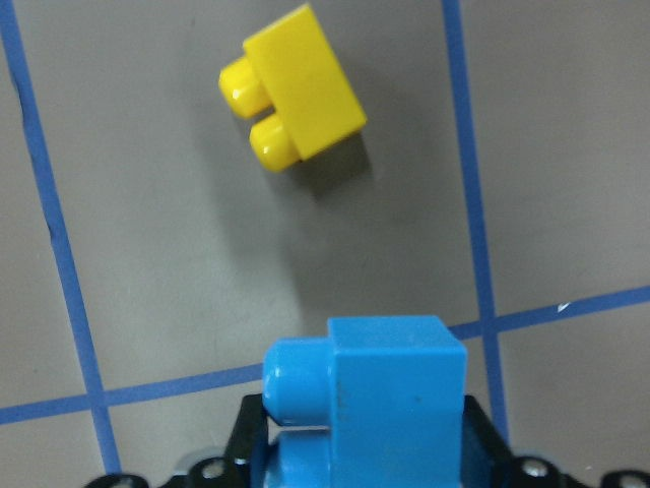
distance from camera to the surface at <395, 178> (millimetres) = 275
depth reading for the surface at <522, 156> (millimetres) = 277
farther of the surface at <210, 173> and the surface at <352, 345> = surface at <210, 173>
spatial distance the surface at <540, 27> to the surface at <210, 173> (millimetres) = 206
